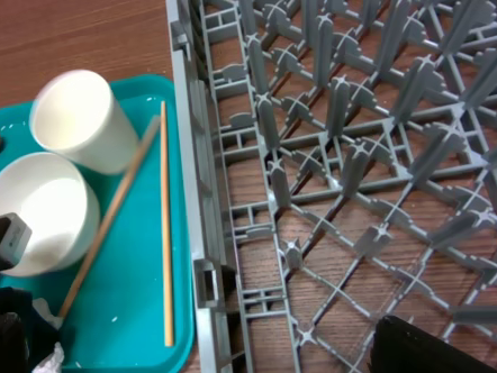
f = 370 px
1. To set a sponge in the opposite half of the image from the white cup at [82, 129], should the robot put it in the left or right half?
right
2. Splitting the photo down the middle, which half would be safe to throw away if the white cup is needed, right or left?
right
